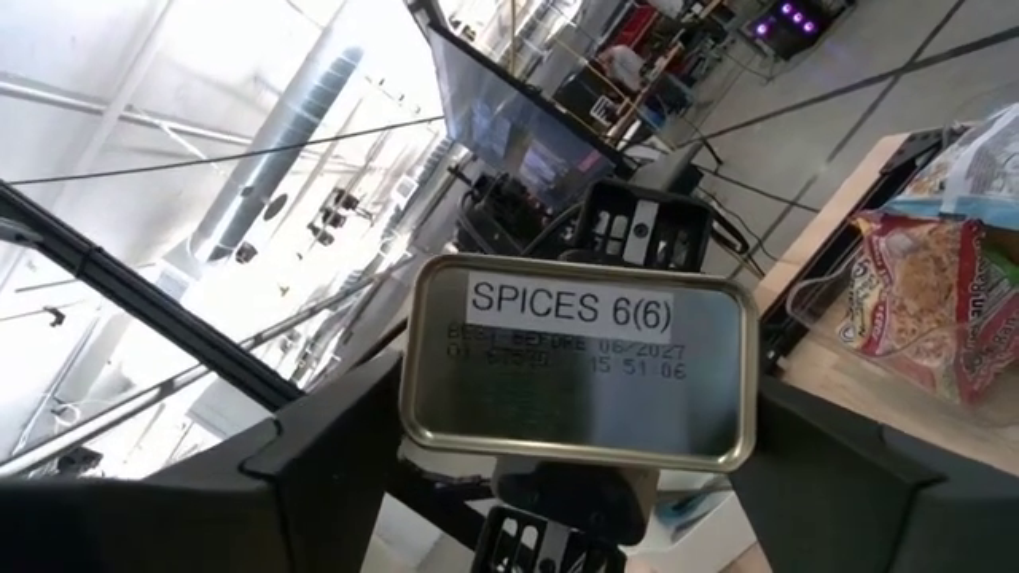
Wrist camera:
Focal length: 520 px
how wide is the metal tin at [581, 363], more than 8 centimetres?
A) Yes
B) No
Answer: B
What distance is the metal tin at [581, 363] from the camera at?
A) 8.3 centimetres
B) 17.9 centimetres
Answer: A
